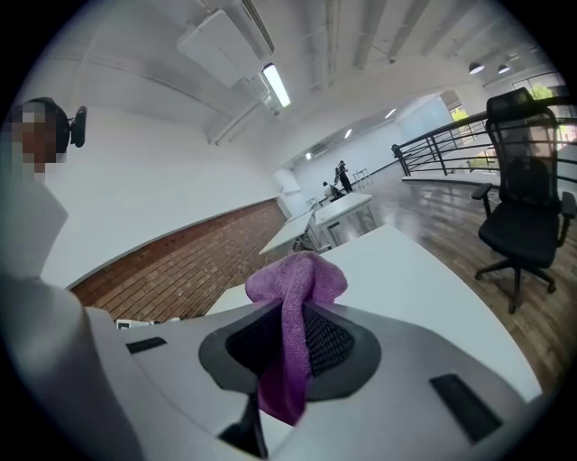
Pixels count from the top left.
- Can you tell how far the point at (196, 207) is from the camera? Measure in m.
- 1.28 metres
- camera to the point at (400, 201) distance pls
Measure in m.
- 2.28 metres
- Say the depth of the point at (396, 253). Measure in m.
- 0.41 metres
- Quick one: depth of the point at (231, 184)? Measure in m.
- 2.01 metres
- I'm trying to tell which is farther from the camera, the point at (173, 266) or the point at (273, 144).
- the point at (273, 144)
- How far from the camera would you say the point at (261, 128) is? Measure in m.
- 2.91 metres
